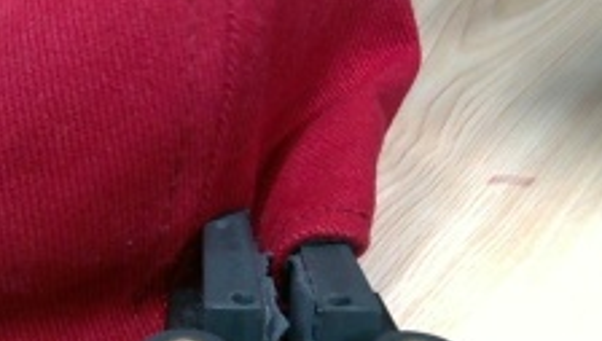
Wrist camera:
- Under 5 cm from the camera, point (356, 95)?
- No.
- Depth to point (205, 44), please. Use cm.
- 8.4 cm.
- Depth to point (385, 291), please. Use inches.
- 6.8 in.
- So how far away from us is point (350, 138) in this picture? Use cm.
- 10.7 cm.
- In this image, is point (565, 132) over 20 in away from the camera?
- No.
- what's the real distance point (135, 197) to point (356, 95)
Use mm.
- 50 mm.
